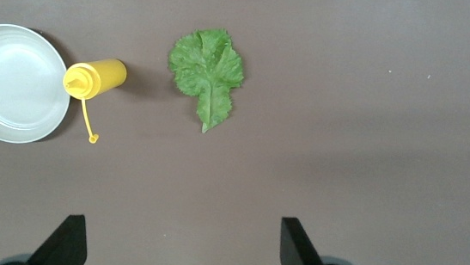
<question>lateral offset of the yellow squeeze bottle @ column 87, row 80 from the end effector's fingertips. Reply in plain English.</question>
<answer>About 138 mm to the left.</answer>
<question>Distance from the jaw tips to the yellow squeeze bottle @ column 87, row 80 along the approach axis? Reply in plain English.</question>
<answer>Around 262 mm to go.</answer>
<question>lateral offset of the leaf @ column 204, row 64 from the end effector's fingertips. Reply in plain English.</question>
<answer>Approximately 9 mm to the right.</answer>
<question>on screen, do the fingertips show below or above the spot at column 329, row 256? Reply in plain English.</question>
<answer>In the frame, the fingertips are above the spot at column 329, row 256.</answer>
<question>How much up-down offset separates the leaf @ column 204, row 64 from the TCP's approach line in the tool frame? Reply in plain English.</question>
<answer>About 80 mm up.</answer>
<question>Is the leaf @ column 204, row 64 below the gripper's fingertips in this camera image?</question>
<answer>No.</answer>
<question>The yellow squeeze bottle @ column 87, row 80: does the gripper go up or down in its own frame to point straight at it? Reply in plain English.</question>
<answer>Move the gripper up.</answer>
